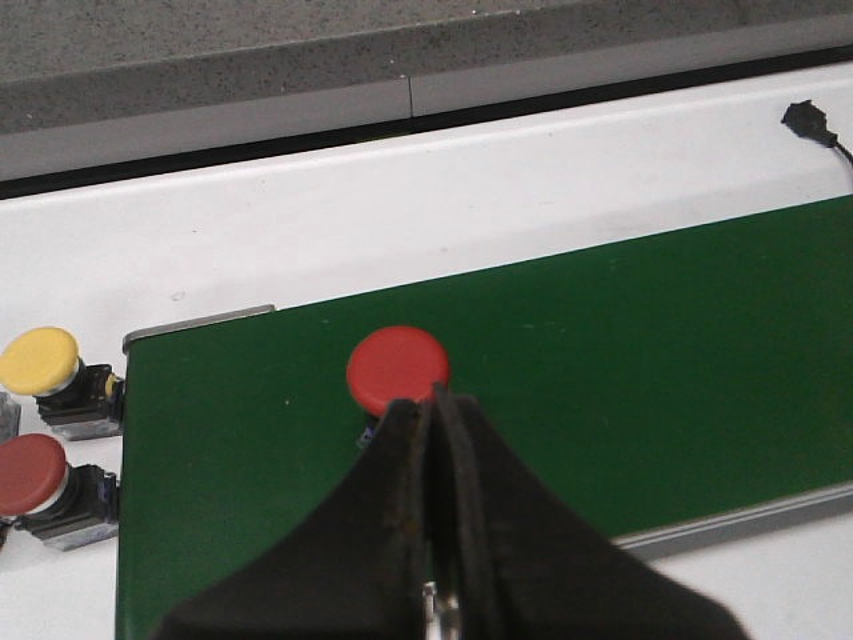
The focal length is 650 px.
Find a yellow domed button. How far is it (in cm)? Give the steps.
Location: (40, 360)
Endpoints: (39, 328), (39, 394)
Apparent size = 394 - 328 = 66 px
Actual size ≈ 3.4 cm
Depth = focal length * actual size / apparent size = 650 * 3.4 / 66 = 33.5 cm
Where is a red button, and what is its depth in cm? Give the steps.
Location: (397, 363)
Endpoints: (349, 383), (444, 349)
Apparent size = sqrt((444 - 349)^2 + (383 - 349)^2) = 101 px
Actual size ≈ 4.4 cm
Depth = focal length * actual size / apparent size = 650 * 4.4 / 101 = 28.3 cm
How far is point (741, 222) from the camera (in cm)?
35.9
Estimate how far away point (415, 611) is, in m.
0.068
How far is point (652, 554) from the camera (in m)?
0.324
